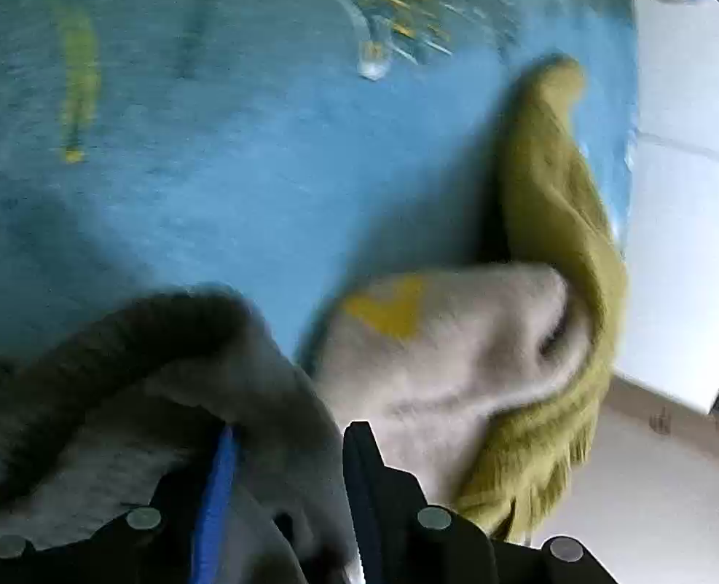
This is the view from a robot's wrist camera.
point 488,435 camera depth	12.4 in
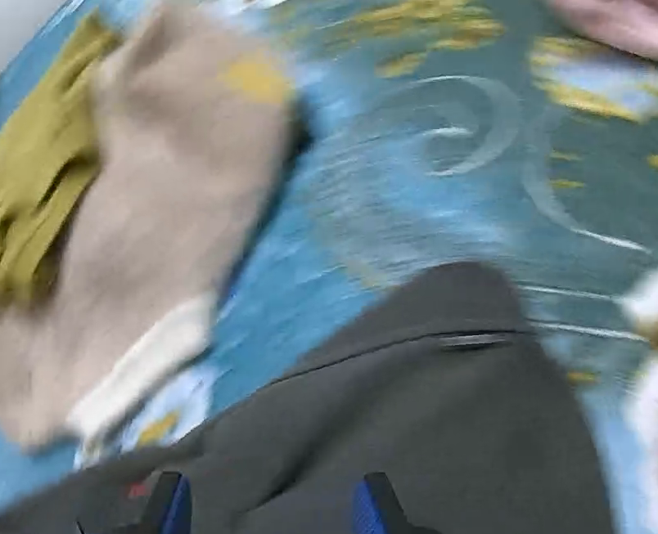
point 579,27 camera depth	10.3 in
